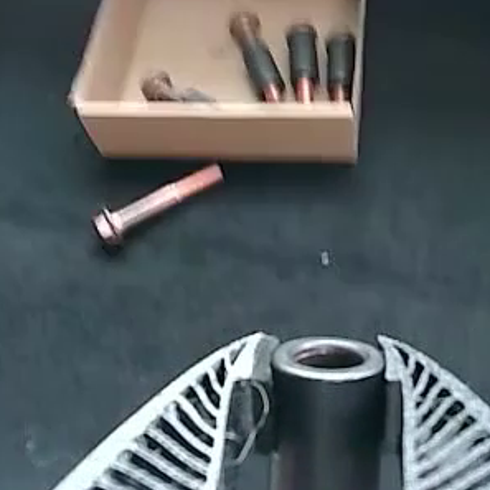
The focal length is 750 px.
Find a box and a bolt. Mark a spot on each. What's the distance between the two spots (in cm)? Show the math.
Box: pixel (216, 131), depth ≈ 42.4 cm
Bolt: pixel (159, 205), depth ≈ 42.1 cm
Offset across the image ≈ 5.3 cm
Depth offset = 42.4 - 42.1 = 0.3 cm
Total distance = √(offset across the image² + depth offset²) = √(5.3² + 0.3²) = 5.3 cm
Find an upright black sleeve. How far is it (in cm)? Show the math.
Pixel: (329, 472)
Opposite edges: (276, 458), (380, 461)
Size in pixels = √((380 - 276)² + (461 - 458)²) = 104 px
True size ≈ 1.8 cm
Depth = focal length · true size / size in pixels = 750 · 1.8 / 104 = 13.0 cm
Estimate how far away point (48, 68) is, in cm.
49.0
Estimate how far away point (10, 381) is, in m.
0.375
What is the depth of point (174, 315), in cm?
39.3
